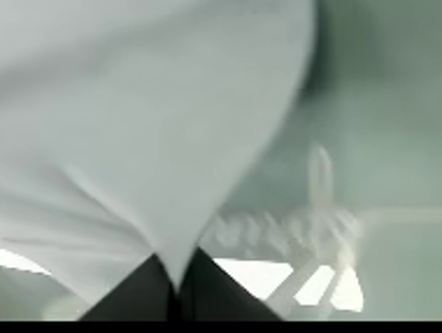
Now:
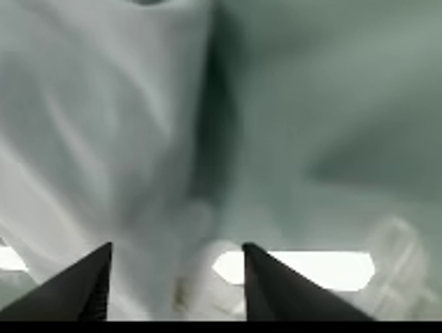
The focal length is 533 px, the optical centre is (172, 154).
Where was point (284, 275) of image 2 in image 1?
on the gripper
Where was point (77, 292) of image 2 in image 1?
on the gripper
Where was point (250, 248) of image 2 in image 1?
on the gripper
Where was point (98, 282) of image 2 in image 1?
on the gripper
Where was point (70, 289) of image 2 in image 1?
on the gripper
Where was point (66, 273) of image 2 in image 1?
on the gripper
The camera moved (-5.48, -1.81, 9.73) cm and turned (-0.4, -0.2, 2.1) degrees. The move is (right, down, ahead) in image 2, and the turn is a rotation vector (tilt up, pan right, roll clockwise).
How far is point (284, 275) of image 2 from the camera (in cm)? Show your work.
In image 1: it moves with the camera, so can't triangulate
Depth by eye ≈ 16.1 cm
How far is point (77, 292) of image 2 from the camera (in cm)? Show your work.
In image 1: it moves with the camera, so can't triangulate
Depth by eye ≈ 14.8 cm
